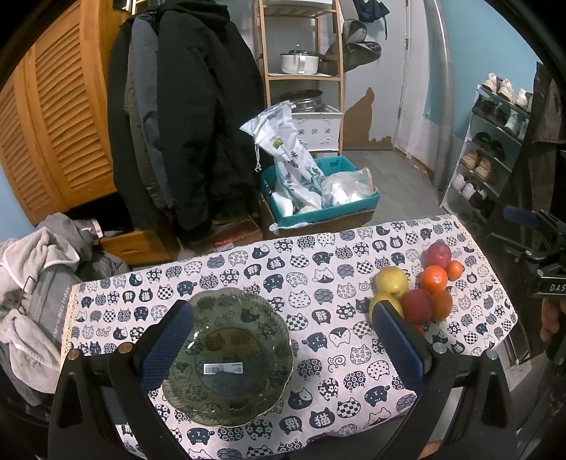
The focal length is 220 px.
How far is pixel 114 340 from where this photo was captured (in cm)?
33.0

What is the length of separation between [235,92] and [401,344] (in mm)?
647

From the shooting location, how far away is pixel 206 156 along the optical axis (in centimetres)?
55.1

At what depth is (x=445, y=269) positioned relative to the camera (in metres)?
0.41

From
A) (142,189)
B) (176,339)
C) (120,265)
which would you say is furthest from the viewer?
(120,265)

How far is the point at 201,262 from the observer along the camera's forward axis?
0.46 metres

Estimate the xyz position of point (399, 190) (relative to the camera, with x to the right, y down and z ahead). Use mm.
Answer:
(799, -325, 1293)

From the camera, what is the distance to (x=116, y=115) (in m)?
0.39

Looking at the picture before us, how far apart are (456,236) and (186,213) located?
797 mm

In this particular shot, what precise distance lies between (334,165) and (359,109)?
105.9 cm

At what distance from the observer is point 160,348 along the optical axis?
0.236 ft

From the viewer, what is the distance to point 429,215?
43.99 inches

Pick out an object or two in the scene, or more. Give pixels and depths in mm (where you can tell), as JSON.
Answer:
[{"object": "cat-print tablecloth", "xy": [318, 389], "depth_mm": 267}, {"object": "green glass bowl", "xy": [228, 357]}, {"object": "shoe rack", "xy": [495, 141]}]

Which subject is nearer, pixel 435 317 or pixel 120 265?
pixel 435 317

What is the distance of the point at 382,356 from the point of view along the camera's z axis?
315 millimetres

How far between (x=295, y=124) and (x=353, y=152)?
3.825 ft

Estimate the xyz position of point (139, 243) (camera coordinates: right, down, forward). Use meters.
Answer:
(-0.605, 0.022, 0.781)

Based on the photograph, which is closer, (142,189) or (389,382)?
(389,382)
